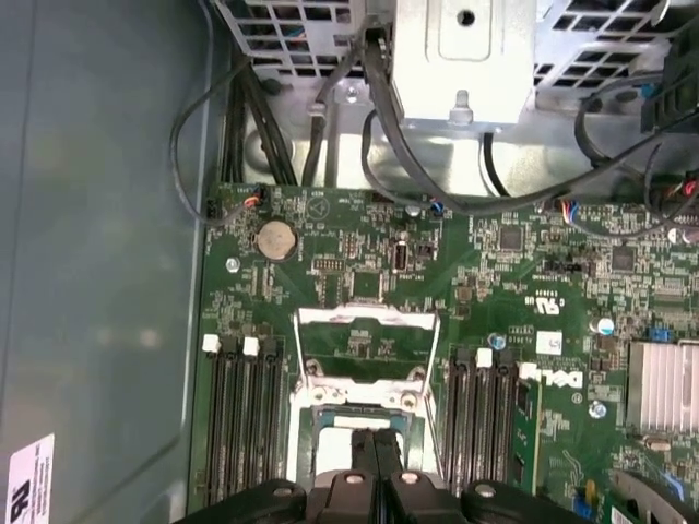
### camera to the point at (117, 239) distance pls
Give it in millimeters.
Roughly 158 millimeters.

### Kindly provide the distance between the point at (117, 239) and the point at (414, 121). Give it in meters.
Roughly 0.12 meters.

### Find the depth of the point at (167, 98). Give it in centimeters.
Roughly 19 centimeters.

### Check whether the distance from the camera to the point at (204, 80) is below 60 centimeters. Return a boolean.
True

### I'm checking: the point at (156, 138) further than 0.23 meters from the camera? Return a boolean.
False

